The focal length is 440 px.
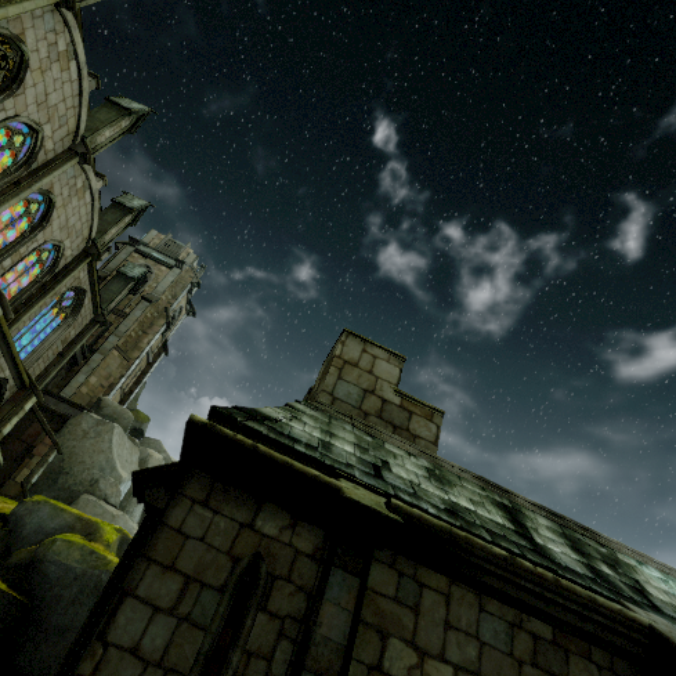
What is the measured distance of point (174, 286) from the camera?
115 feet

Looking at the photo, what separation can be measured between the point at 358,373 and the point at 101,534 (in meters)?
14.7

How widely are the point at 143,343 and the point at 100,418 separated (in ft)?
23.7

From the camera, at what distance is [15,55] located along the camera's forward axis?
13585 millimetres

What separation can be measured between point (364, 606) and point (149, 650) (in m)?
1.99

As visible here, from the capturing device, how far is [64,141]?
17.2 metres

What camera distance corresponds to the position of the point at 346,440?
6.46 meters

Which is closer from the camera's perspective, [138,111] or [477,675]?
[477,675]

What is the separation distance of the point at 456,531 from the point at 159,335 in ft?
104

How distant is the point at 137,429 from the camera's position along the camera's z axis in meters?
36.2

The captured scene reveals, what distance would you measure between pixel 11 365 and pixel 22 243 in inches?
211

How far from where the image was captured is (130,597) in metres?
3.98

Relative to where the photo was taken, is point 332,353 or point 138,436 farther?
point 138,436

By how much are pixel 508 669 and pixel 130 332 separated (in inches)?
1230

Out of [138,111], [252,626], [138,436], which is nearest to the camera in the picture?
[252,626]

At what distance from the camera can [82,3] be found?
14499 millimetres

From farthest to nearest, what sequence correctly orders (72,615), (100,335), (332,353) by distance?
(100,335), (72,615), (332,353)

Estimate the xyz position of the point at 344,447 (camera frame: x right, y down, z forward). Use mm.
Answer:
(79, 1496, 6185)

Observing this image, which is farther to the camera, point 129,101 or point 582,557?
point 129,101

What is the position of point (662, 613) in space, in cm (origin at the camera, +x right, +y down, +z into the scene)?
(412, 350, 603)

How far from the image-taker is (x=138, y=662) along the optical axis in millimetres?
3765

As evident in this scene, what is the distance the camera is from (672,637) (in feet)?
16.5

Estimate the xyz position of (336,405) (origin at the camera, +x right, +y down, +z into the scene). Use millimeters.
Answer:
(-43, 1130, 7530)
